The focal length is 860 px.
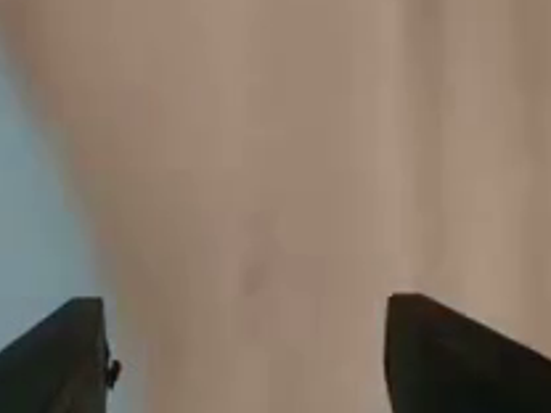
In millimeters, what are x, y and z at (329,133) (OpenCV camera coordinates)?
(11, -16, 188)

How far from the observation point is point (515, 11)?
0.690 ft

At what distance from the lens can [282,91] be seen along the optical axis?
18.3 centimetres

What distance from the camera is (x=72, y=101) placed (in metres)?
0.162

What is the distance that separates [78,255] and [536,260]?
0.113m

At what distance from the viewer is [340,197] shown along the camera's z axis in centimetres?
19.0

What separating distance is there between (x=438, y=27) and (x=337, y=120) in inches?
1.34

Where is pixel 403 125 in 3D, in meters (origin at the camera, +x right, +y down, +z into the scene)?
(0.028, -0.018, 0.197)

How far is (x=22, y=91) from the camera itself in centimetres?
15.7

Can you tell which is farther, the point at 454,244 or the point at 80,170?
the point at 454,244

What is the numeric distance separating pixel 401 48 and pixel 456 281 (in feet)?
0.180

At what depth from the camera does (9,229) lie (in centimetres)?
15.7

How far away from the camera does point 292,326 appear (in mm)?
186

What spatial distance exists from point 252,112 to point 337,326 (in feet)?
0.165

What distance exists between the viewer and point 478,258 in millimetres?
207

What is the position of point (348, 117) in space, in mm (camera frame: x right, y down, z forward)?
(15, -19, 190)

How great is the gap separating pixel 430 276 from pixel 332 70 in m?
0.052

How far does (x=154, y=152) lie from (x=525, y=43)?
0.097 metres

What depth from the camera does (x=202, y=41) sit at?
17.4 centimetres
